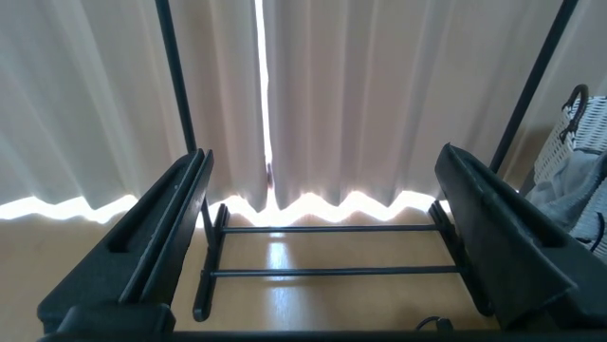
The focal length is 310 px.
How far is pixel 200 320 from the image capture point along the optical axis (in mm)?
732

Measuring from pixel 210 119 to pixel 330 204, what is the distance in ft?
1.528

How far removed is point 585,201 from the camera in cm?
46.2

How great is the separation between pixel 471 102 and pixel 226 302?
2.728 feet

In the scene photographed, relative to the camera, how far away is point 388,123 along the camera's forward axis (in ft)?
2.809

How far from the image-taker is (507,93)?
0.816 m

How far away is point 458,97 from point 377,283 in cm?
54.1

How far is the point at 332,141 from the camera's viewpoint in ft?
2.878

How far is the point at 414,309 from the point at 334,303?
20.3 centimetres

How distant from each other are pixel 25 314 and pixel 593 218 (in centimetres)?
119.9

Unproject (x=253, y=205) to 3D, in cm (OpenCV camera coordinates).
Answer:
(-15.5, 11.3, 100.2)

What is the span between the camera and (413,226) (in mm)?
968

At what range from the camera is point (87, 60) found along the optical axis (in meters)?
0.725

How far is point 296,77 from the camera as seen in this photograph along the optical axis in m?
0.772

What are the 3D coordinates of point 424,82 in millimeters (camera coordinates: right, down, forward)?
(314, -226, 783)

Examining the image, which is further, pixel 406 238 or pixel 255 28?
pixel 406 238

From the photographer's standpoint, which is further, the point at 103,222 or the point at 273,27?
the point at 103,222

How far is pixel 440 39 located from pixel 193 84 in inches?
24.13

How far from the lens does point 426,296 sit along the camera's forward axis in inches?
31.33

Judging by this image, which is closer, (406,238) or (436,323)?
(436,323)

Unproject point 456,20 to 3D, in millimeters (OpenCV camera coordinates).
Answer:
(359, -347, 706)
